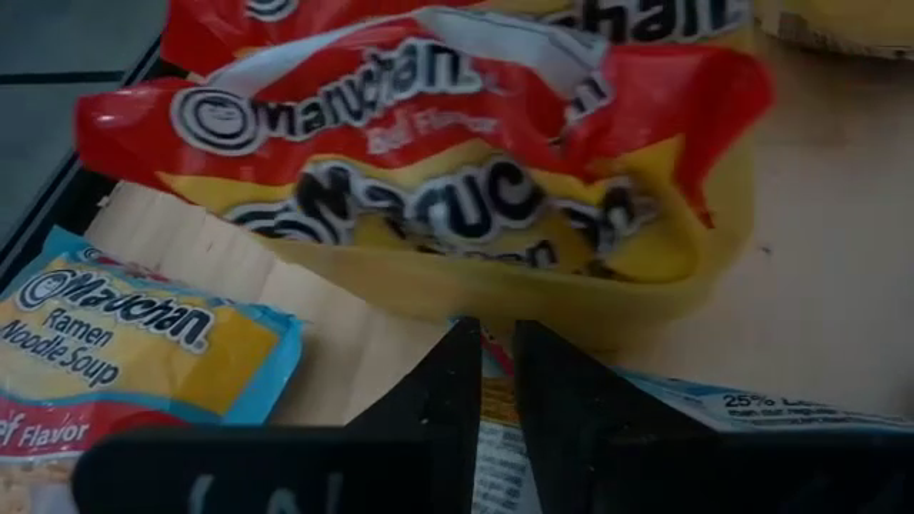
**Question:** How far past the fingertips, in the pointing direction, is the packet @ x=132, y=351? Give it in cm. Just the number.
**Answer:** 2.7

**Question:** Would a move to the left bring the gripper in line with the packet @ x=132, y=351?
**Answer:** Yes.

